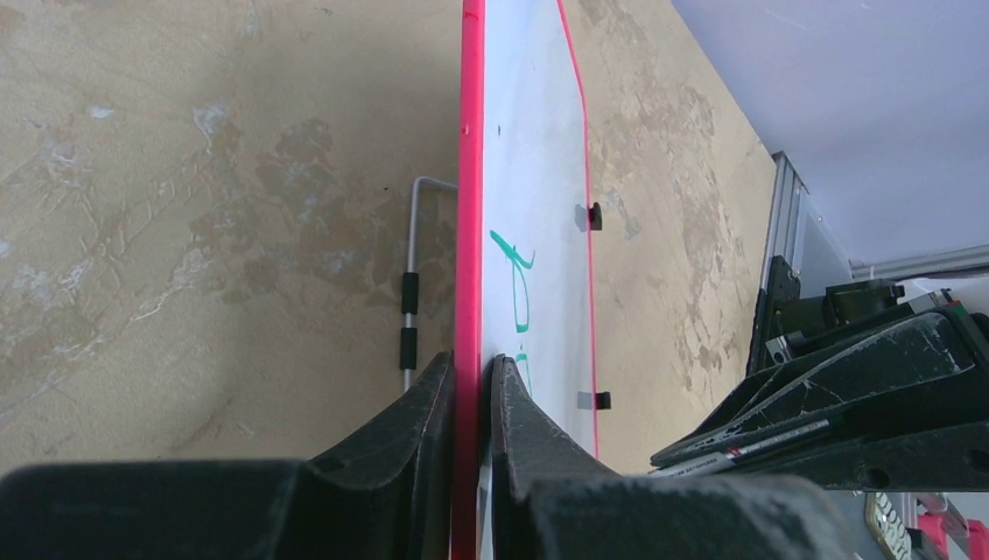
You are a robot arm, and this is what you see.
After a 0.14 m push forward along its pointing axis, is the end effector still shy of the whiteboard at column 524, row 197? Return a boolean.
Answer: false
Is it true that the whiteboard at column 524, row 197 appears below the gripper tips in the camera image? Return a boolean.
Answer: false
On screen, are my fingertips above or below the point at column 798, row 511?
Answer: above
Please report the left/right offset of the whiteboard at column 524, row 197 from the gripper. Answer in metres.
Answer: 0.017 to the right
